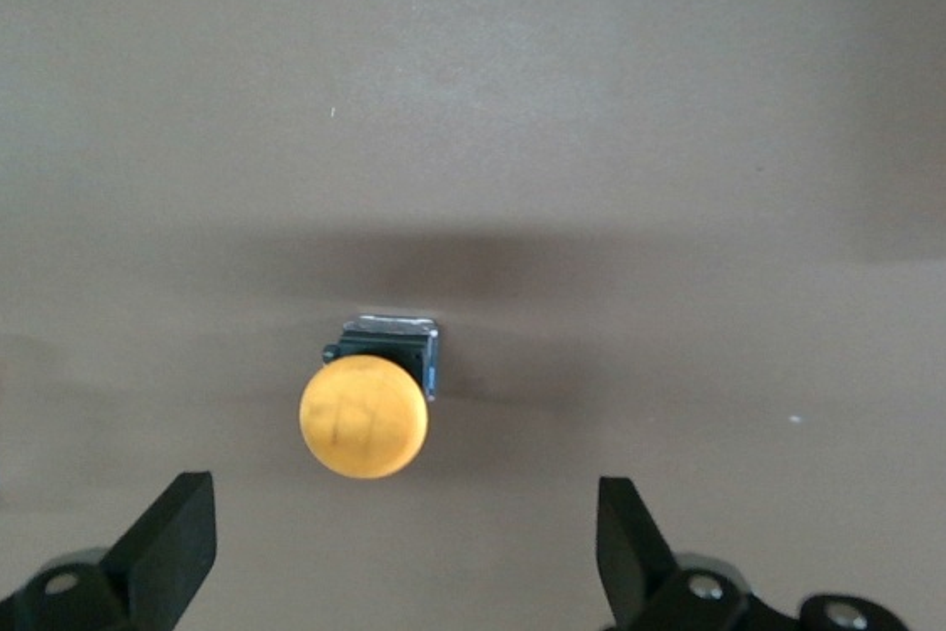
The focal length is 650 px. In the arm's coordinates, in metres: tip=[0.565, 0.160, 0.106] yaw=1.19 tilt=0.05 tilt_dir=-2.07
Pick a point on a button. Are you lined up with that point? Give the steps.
Button: pixel (364, 418)
Where the gripper would land: (424, 437)
Offset right in the image ≈ -0.018 m
Offset up in the image ≈ 0.007 m
Image right, in the arm's axes = (cos(yaw), sin(yaw)) = (cos(1.19), sin(1.19)) = (0.372, 0.928)
Image up, in the arm's axes = (-sin(yaw), cos(yaw)) = (-0.928, 0.372)
Move = offset right · image right + offset up · image up = -0.018 · (0.372, 0.928) + 0.007 · (-0.928, 0.372) = (-0.013, -0.014) m
Goal = tip + move = (0.565, 0.160) + (-0.013, -0.014) = (0.552, 0.146) m
Distance to move = √((-0.013)² + (-0.014)²) = 0.019 m
Lined up (within 0.02 m)? 0.019 < 0.02, so yes
